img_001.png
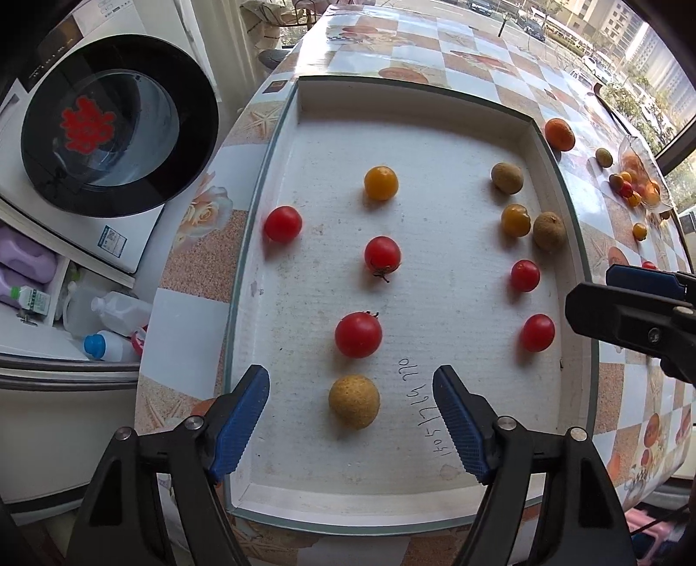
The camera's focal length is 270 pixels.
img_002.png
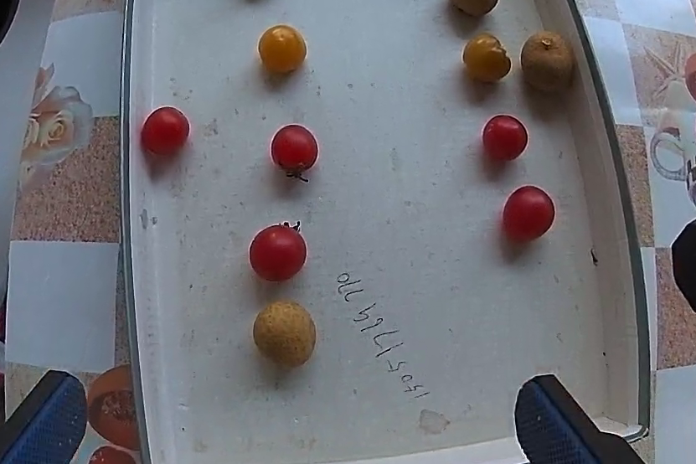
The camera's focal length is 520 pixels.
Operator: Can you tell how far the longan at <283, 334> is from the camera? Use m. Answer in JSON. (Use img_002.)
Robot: {"answer_m": 0.19}
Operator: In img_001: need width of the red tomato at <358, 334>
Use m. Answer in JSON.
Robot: {"answer_m": 0.02}
